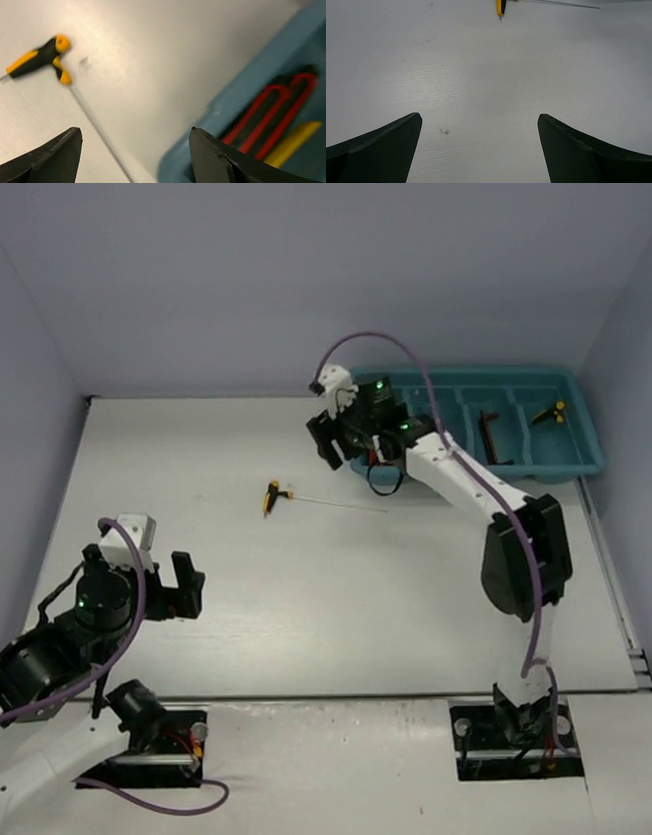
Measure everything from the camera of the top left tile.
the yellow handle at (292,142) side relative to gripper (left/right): right
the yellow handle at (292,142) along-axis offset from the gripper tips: 3 in
